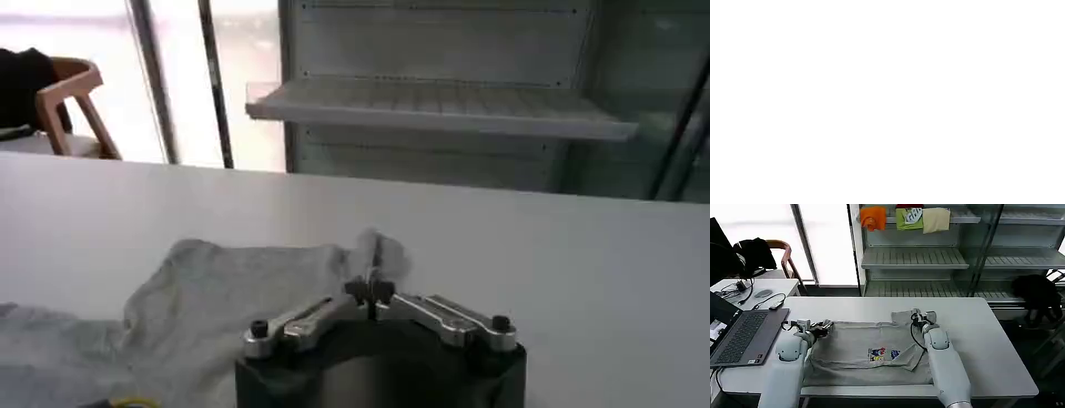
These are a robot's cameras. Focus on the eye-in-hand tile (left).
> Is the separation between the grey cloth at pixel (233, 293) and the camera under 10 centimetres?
no
